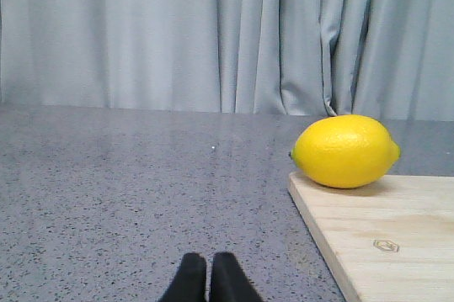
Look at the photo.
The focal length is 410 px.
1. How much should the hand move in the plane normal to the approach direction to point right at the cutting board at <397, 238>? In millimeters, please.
Right 140 mm; down 85 mm
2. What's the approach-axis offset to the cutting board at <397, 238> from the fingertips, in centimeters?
About 16.8 cm
